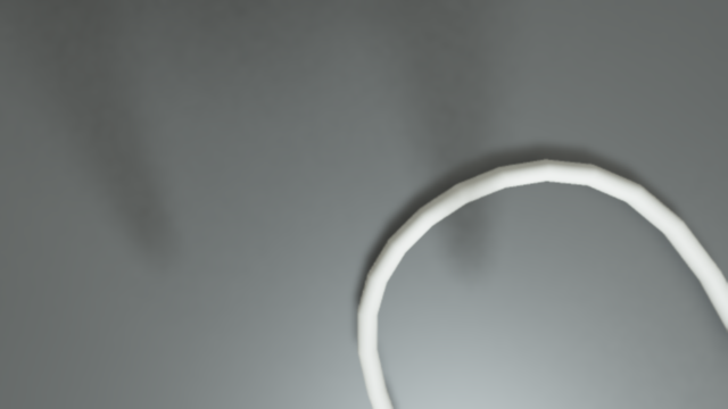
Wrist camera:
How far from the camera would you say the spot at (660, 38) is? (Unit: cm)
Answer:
15.6 centimetres
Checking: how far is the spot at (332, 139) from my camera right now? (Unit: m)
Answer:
0.162 metres
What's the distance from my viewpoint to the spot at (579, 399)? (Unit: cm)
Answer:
17.1 centimetres
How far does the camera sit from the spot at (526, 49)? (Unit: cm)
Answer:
15.8 centimetres
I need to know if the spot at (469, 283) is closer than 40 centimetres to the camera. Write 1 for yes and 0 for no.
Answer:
1
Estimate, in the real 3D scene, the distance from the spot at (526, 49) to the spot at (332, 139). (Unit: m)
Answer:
0.069 metres
